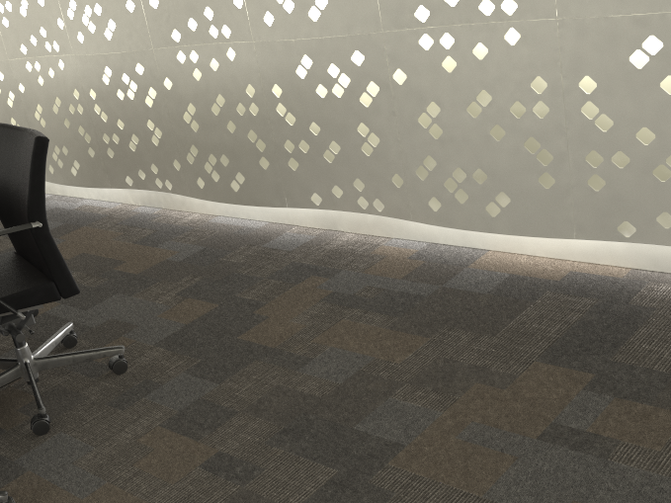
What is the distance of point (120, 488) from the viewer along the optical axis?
203 cm

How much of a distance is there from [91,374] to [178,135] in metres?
1.38

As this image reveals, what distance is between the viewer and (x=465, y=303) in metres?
2.62

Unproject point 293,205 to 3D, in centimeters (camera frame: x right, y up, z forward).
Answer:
(-17, 18, 340)

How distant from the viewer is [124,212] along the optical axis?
414cm

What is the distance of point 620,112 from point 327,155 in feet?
3.85

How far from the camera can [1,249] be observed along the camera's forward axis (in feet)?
12.9

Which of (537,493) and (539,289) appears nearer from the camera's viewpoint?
(537,493)

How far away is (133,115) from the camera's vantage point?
383cm

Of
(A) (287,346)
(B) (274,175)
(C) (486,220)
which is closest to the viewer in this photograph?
(A) (287,346)

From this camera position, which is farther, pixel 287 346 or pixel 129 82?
pixel 129 82

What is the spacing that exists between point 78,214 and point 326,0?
189cm

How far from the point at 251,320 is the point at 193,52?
51.7 inches

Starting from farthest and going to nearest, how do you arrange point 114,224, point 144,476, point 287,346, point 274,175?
point 114,224
point 274,175
point 287,346
point 144,476

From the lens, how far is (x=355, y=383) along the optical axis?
2.30 meters

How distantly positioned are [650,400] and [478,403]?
0.38m

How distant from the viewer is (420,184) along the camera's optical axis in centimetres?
294

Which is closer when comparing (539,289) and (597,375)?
(597,375)

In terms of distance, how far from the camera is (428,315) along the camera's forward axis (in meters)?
2.59

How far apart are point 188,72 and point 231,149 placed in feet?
1.19

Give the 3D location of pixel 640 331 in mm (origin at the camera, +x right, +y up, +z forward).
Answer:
(783, -206, 2305)

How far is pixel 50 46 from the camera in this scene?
4.17m

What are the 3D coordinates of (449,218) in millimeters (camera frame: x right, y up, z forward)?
(372, 107, 2906)
